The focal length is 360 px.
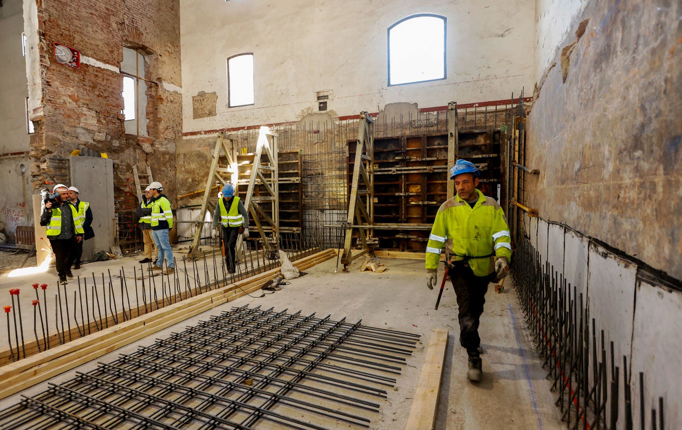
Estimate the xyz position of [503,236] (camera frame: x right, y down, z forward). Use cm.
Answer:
(131, 17, 293)

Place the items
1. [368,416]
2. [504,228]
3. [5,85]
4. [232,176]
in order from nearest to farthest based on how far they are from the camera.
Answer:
[368,416] → [504,228] → [232,176] → [5,85]

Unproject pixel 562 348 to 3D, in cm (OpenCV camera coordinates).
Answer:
(175, 106, 288)

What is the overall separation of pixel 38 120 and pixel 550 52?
1079 centimetres

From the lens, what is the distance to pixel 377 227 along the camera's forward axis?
6.96 m

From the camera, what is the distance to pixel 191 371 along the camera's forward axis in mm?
3053

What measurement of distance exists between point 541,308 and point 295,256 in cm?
514

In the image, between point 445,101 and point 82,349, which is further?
point 445,101

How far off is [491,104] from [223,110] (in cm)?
786

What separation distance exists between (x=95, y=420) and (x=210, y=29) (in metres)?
11.9

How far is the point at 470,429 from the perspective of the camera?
231 cm

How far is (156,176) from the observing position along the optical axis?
11.4 m

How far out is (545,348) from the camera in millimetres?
3217

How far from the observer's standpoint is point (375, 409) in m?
2.53

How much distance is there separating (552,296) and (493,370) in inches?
31.4

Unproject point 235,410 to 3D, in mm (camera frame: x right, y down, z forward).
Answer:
(-736, 1359, 2533)

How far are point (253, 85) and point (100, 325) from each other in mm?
8783

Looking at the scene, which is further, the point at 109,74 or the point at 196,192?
the point at 196,192

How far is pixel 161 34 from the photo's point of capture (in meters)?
11.3

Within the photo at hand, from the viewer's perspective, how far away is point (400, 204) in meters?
9.13

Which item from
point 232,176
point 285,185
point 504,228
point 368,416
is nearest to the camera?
point 368,416

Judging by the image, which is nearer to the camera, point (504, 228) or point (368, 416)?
point (368, 416)

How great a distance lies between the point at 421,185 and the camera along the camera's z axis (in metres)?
8.94
